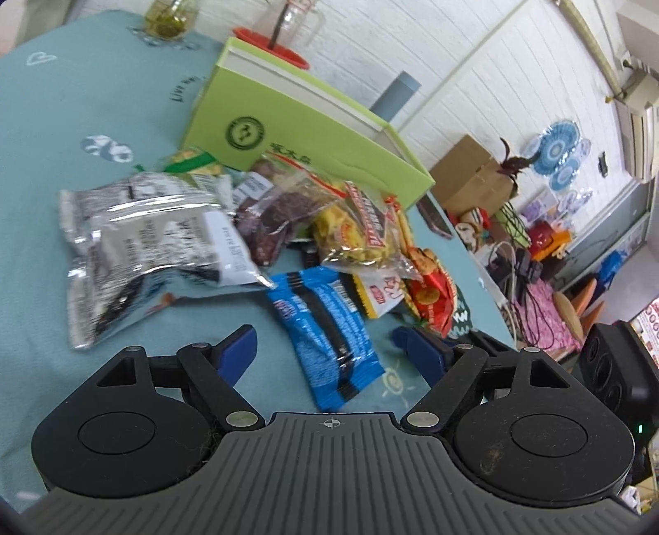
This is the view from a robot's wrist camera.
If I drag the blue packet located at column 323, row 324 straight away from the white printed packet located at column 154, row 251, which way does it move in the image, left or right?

right

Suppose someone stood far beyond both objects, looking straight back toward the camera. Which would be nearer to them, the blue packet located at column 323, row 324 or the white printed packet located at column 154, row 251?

the blue packet

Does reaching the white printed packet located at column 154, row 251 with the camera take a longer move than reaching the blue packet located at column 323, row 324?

no

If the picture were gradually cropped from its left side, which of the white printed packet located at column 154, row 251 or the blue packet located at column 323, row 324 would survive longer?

the blue packet

